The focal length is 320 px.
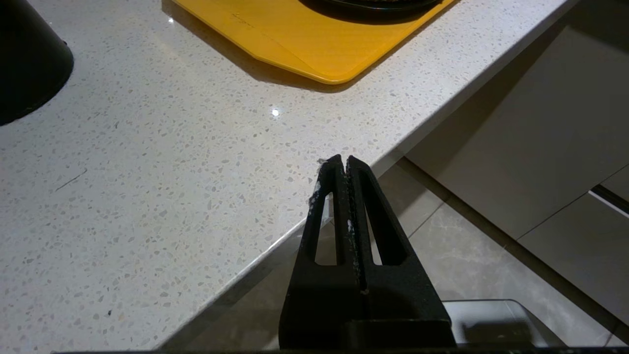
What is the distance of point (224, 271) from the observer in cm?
20.6

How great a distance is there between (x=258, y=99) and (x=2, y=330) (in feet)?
0.767

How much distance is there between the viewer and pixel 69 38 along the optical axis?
1.103ft

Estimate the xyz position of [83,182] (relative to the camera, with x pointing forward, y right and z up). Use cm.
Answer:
(24.2, -17.7, -0.2)

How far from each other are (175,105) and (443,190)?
1.063 m

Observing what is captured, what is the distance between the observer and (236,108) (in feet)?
0.921

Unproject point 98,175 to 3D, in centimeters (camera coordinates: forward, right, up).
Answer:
(24.5, -16.8, 0.3)

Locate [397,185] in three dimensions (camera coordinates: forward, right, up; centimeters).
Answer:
(119.7, 31.4, -2.2)

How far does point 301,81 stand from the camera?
0.297 meters

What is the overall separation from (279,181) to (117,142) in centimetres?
14.2

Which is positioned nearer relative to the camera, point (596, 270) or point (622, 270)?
point (622, 270)

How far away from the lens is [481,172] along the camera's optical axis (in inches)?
35.94

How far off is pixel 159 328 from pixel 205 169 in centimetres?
11.3

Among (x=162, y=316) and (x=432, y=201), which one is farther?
(x=432, y=201)

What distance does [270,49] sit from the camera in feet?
0.914

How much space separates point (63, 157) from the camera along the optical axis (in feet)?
0.835

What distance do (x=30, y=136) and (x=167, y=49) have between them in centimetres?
14.5

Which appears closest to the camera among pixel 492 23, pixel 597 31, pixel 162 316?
pixel 162 316

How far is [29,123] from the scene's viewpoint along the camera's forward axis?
274 mm

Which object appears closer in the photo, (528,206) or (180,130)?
(180,130)

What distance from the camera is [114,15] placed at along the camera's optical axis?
35.8 centimetres

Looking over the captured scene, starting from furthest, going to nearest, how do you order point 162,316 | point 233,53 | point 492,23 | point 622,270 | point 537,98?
1. point 622,270
2. point 537,98
3. point 492,23
4. point 233,53
5. point 162,316

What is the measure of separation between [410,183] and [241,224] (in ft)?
3.473
